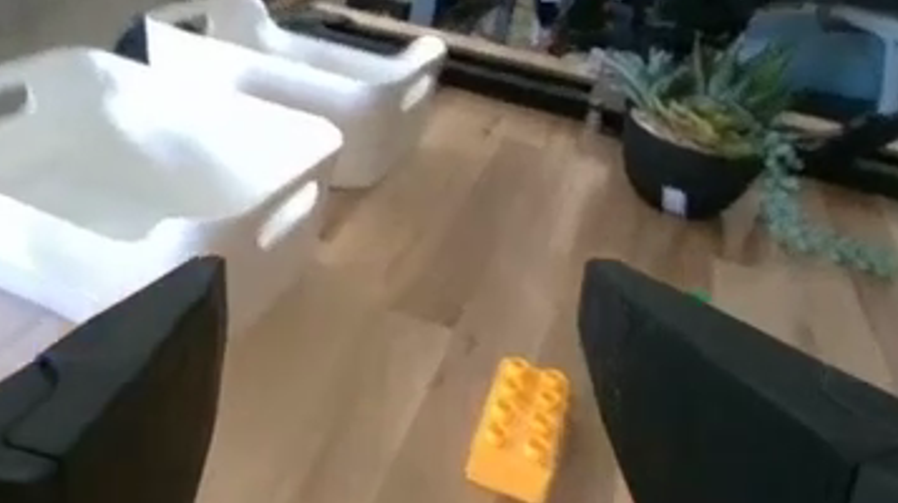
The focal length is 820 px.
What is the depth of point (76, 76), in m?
0.493
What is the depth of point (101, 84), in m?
0.497
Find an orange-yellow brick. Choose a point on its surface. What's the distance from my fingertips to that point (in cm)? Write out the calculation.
Where the fingertips would meet: at (421, 301), depth ≈ 11.0 cm
Orange-yellow brick: at (509, 469), depth ≈ 31.9 cm
Forward = object depth - fingertip depth = 31.9 - 11.0 = 20.9 cm
Right of the fingertips ≈ 5.4 cm
Down from the fingertips ≈ 10.3 cm
Straight-line distance = √(forward² + right² + down²) = √(20.9² + 5.4² + 10.3²) = 23.9 cm
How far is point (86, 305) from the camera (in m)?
0.378
